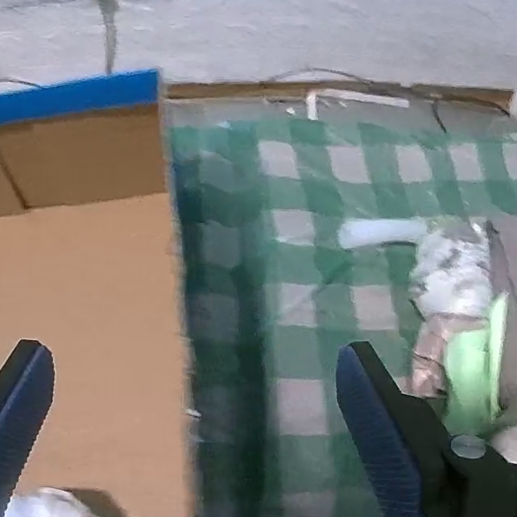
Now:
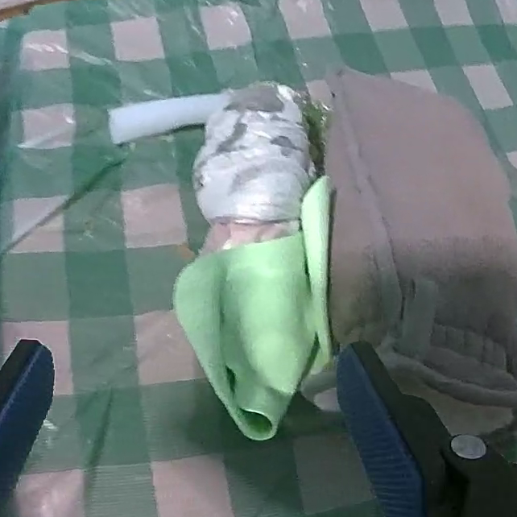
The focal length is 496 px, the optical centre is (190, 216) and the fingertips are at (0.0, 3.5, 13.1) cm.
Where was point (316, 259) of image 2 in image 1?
[496, 345]
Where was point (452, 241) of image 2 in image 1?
out of view
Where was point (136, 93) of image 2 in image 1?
[353, 209]
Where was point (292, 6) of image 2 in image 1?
[459, 154]
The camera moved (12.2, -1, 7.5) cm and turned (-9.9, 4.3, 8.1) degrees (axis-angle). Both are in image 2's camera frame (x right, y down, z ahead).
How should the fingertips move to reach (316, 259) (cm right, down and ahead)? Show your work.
In image 1: (496, 345)
Lens distortion: too large to triangulate
Estimated depth ≈ 20.1 cm
Right of the camera = (x − centre x) × depth / focal length = (316 − 190) × 20.1 / 496 = 5.1 cm
Down from the camera = (y − centre y) × depth / focal length = (259 − 216) × 20.1 / 496 = 1.7 cm
From the fingertips = (right, down, depth) − fingertips = (5.1, 1.7, 20.1) − (0.0, 3.5, 13.1) = (5.1, -1.8, 7.0) cm
Is that point where the fingertips would close? no
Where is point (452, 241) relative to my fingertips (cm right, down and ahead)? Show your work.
In image 1: out of view, so can't triangulate
Estimated depth ≈ 18.6 cm
Right of the camera ≈ 10.9 cm
Down from the camera ≈ 1.0 cm
From the fingertips = (right, down, depth) − fingertips = (10.9, 1.0, 18.6) − (0.0, 3.5, 13.1) = (10.9, -2.5, 5.5) cm
Is that point where the fingertips would close? no
